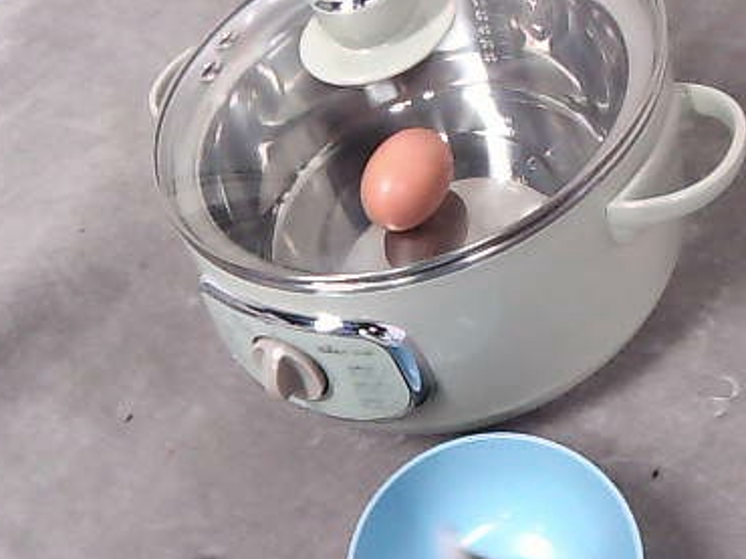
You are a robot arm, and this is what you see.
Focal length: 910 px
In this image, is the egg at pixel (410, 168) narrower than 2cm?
no
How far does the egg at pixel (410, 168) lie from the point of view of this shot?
It's 0.454m away.
